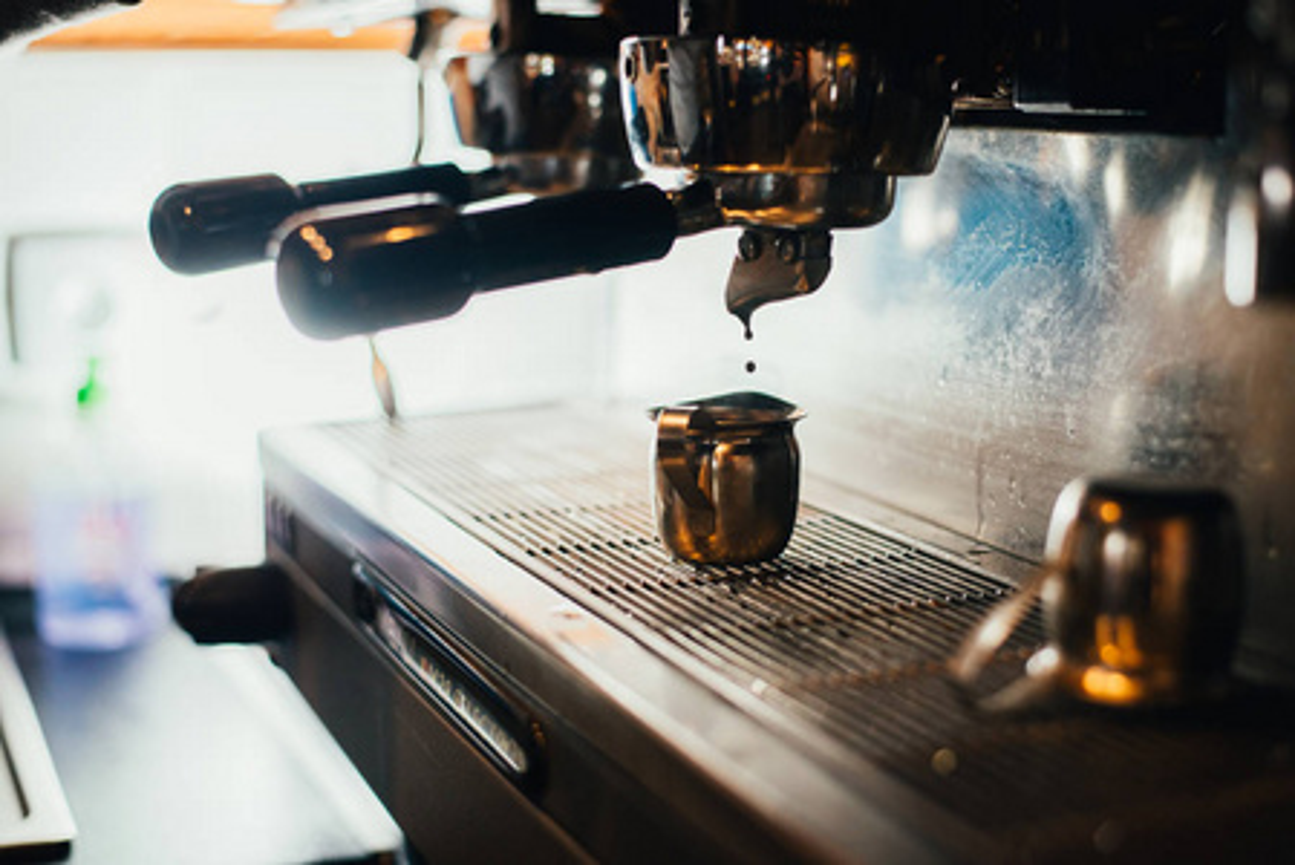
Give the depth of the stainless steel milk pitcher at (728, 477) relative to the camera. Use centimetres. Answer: It's 82.1cm away.
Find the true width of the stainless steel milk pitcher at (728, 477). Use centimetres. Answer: My estimate is 5.8cm.
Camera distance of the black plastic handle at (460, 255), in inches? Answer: Close to 28.3in.
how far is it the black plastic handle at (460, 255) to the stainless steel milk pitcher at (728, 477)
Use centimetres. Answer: 14.8cm
